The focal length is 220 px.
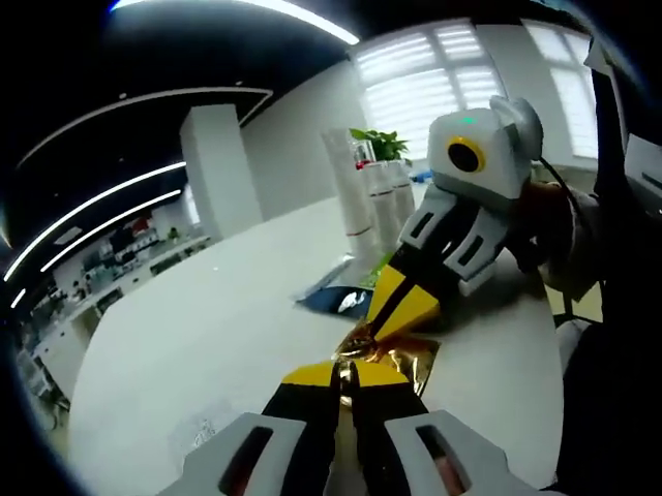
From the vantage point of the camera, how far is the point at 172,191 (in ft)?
13.784

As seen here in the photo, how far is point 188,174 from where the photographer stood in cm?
241.9

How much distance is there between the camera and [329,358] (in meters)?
0.147

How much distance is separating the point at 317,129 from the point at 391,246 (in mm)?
2984

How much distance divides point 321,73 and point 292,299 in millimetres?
3258

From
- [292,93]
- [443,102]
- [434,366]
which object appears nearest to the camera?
[434,366]

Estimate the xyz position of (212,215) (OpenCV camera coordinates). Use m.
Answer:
(-1.614, -0.579, 2.371)

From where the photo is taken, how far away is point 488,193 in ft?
0.387

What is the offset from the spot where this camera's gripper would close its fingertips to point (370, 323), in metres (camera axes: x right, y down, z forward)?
(0.023, -0.007, 0.024)

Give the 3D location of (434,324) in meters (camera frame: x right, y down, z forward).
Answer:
(0.070, 0.047, 0.148)

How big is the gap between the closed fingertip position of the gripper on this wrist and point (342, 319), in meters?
0.063

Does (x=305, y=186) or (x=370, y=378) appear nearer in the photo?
(x=370, y=378)

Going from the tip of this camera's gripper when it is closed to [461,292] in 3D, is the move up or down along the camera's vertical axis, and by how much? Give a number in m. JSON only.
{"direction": "up", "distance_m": 0.029}

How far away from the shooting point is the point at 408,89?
5.939ft

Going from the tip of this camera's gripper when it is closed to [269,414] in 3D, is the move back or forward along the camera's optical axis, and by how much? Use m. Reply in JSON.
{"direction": "back", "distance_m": 0.067}

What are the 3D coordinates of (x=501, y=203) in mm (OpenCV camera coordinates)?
(107, -39, 115)

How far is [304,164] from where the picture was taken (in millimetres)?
2978

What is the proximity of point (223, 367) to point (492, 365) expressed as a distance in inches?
7.96

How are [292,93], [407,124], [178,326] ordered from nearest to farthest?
[178,326] → [407,124] → [292,93]

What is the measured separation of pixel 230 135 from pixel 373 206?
3083mm

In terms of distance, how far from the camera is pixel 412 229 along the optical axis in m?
0.163

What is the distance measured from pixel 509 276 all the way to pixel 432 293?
0.113 metres

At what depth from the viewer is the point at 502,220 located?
123mm

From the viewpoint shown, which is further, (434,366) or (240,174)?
(240,174)

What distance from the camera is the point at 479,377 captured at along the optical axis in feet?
0.309

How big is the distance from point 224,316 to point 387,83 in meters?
2.778
